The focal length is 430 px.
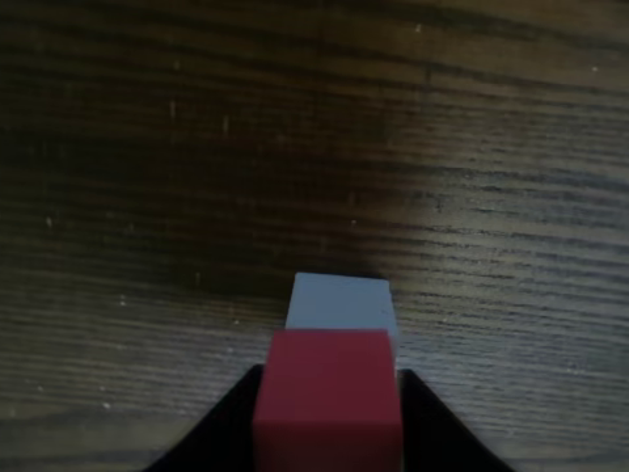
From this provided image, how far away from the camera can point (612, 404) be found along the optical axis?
0.13 meters

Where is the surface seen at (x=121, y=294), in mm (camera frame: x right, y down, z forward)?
(-55, 17, 123)

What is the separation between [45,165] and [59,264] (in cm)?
2.8

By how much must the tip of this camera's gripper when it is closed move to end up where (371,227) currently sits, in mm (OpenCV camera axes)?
(12, -38, 15)

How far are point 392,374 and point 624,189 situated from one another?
0.08 m

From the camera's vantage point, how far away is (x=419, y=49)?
0.310ft

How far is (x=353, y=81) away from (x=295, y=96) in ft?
0.04

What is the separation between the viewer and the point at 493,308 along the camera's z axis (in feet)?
0.39

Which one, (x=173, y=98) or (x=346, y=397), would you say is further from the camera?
(x=173, y=98)

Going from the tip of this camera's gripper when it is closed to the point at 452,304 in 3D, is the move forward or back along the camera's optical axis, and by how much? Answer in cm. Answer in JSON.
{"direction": "forward", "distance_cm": 2.3}

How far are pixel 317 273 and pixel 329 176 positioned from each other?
28 millimetres

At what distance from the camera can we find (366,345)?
0.283 feet

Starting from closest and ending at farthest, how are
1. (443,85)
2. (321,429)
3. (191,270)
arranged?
(321,429) < (443,85) < (191,270)

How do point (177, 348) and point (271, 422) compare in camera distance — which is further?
point (177, 348)

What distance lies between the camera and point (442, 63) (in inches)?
3.75

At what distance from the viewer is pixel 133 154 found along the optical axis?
0.11 meters

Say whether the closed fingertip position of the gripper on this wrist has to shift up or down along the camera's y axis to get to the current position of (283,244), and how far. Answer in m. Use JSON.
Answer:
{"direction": "up", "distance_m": 0.034}

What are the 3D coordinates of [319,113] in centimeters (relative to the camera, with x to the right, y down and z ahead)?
(0.1, -2.9, 10.1)

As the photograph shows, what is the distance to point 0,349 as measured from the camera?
5.25 inches

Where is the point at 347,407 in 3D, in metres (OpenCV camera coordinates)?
(0.006, 0.029, 0.073)

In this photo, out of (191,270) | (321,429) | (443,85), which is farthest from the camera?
(191,270)

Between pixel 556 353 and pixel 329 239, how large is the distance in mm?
77

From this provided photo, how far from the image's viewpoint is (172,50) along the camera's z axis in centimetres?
9.8

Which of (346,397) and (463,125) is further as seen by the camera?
(463,125)

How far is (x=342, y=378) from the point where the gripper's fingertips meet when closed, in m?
0.02

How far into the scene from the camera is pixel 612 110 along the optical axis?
0.318 ft
